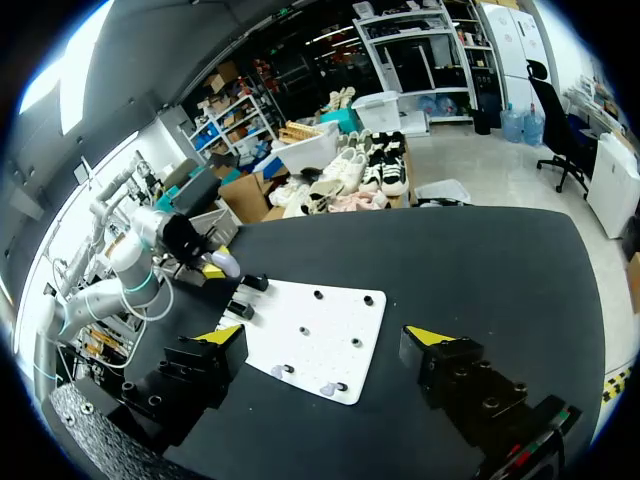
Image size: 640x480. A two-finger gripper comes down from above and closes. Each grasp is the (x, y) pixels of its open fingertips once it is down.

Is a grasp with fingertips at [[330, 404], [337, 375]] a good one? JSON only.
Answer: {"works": true}

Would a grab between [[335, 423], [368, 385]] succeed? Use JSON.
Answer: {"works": false, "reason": "misses"}

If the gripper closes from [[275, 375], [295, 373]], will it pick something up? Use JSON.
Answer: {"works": true}

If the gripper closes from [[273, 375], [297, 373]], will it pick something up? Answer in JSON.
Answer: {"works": true}

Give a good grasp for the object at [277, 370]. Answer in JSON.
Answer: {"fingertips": [[271, 364], [303, 381]]}

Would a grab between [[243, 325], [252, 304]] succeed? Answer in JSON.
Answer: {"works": true}

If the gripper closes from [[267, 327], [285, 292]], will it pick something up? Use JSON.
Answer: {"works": false, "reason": "misses"}

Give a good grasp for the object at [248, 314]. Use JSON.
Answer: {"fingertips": [[237, 322], [248, 302]]}

